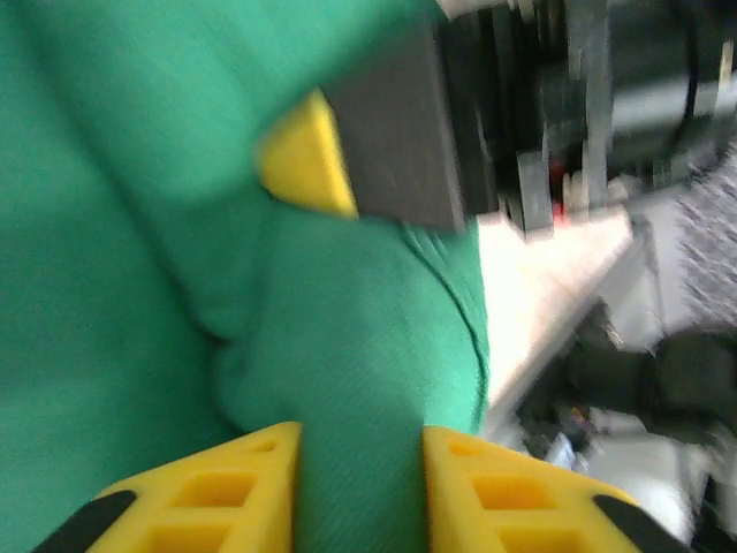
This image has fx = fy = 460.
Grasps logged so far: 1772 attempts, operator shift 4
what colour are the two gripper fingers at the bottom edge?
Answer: Yellow, with black at the outer edges
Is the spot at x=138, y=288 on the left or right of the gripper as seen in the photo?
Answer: For the spot at x=138, y=288, it's left.
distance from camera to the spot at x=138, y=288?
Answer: The depth is 6.2 in.
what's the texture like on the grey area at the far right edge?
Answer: It has a mottled, speckled look in lighter and darker grey.
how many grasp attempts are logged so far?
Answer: There are 1772 attempts logged so far.
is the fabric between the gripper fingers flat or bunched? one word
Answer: Bunched
